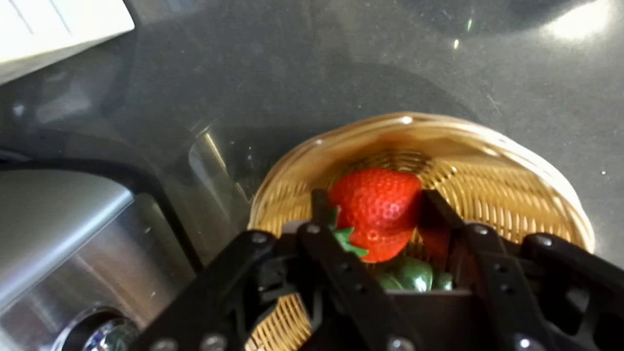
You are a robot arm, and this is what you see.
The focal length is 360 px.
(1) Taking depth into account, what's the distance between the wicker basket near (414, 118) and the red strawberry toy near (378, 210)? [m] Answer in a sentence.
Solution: The vector from the wicker basket near (414, 118) to the red strawberry toy near (378, 210) has a length of 0.043 m.
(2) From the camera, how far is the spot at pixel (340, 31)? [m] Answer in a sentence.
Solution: The spot at pixel (340, 31) sits 0.175 m from the camera.
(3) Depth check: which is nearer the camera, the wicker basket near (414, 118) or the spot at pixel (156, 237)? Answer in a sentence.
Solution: Of the wicker basket near (414, 118) and the spot at pixel (156, 237), the shallower in depth is the wicker basket near (414, 118).
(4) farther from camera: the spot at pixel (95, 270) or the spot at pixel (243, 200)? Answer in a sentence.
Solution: Between the spot at pixel (95, 270) and the spot at pixel (243, 200), the greater distance from the camera belongs to the spot at pixel (243, 200).
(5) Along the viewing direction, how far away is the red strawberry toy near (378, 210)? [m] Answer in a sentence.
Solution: The depth at the red strawberry toy near (378, 210) is 0.157 m.
